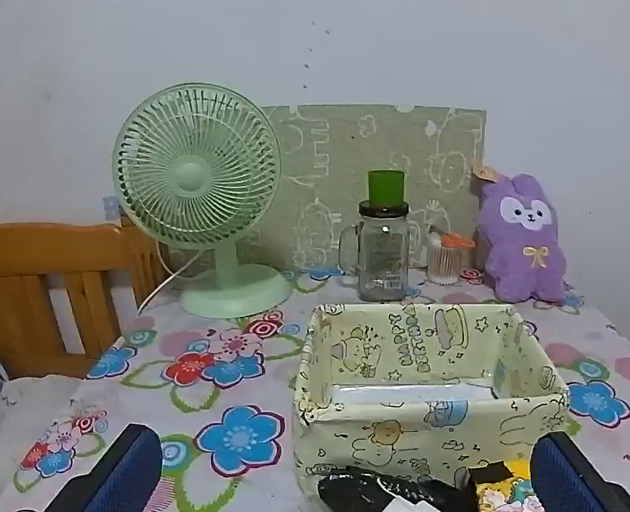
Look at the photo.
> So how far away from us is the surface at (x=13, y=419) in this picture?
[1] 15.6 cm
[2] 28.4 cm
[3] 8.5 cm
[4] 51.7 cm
4
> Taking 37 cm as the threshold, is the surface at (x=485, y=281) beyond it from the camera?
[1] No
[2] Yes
2
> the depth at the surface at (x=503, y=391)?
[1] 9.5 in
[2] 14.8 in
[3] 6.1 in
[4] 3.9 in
2
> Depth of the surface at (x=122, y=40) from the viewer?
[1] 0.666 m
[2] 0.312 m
1
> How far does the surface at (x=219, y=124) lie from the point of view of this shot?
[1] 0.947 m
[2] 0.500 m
2
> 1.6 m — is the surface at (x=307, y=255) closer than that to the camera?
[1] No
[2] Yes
2
